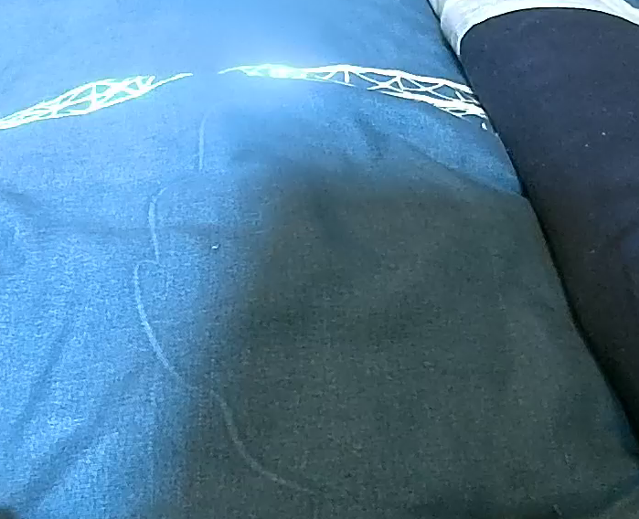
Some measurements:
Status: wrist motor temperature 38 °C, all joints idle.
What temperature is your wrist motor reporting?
38 °C.
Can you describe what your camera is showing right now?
I'm looking at a blue fabric surface, with a large dark shadow falling across its lower part. Two bright, pale lattice-like strips cross the upper part, and a thin pale line curves down the cloth. Along the right side there is dark fabric with a pale band at its top.
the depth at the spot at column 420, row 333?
12.4 cm
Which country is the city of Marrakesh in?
Marrakesh is in Morocco.
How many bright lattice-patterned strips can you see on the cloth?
Two strips.
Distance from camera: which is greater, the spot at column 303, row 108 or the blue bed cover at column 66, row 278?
the spot at column 303, row 108
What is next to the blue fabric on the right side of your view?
A piece of dark fabric with a pale band at its top is next to the blue fabric.
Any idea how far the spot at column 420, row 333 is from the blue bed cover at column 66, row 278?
8.8 cm
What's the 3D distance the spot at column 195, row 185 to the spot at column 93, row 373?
6.7 cm
